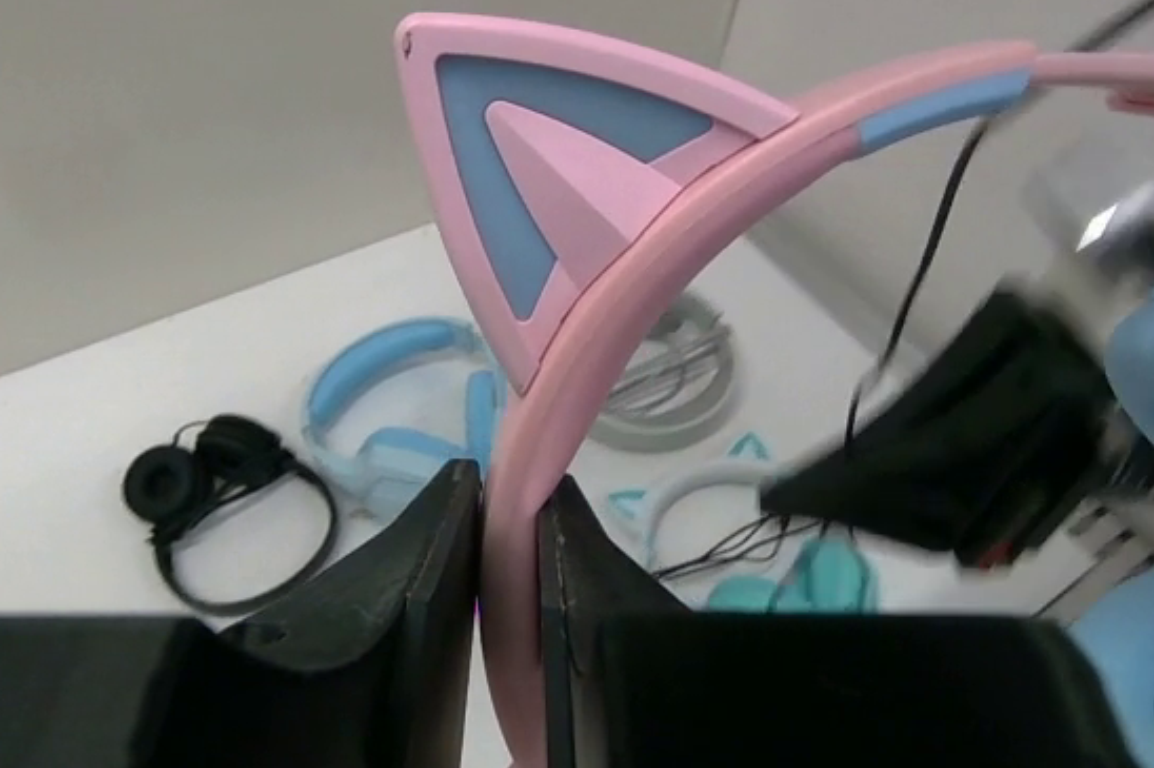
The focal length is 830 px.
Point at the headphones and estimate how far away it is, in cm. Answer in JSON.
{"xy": [173, 487], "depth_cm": 67.6}
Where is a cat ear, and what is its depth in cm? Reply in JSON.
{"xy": [556, 135], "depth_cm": 10.8}
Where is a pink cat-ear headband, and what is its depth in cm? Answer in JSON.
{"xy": [594, 163], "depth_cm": 10.8}
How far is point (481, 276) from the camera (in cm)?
11.5
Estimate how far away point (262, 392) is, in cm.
79.6
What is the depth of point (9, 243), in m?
0.69
